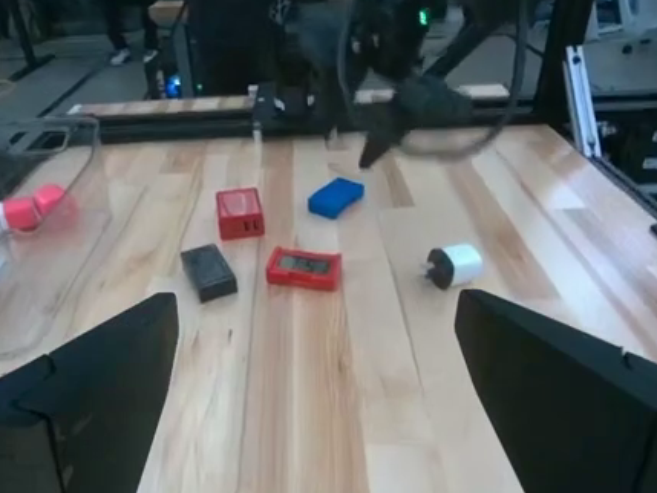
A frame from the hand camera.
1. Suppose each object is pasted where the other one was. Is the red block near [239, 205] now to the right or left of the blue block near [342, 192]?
right
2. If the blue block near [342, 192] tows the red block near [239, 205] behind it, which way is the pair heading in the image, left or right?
right
